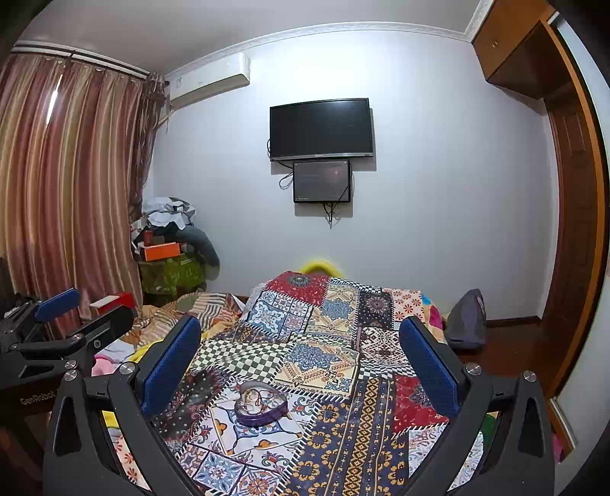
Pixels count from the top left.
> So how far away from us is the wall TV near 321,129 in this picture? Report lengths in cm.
Somewhere near 144.8 cm.
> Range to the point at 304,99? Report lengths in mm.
1492 mm.
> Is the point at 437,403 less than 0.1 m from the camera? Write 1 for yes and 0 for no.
1
